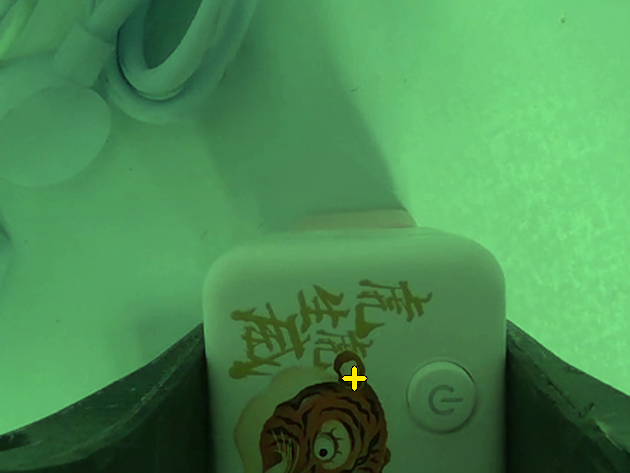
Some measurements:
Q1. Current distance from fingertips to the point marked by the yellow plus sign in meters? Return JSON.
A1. {"result_m": 0.040}

